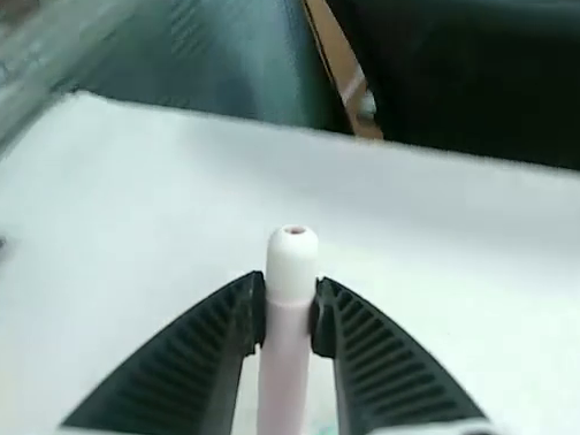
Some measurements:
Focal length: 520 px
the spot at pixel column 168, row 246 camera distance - 50 centimeters.
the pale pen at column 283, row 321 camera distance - 14 centimeters.
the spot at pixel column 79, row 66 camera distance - 77 centimeters.
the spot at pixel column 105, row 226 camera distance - 54 centimeters.
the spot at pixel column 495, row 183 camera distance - 45 centimeters.
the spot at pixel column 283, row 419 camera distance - 15 centimeters.
